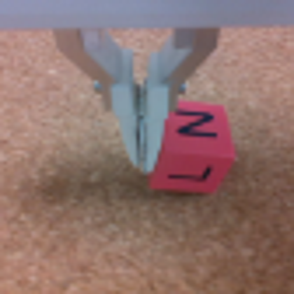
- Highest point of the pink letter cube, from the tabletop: 4.1 centimeters.
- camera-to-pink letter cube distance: 16.3 centimeters.
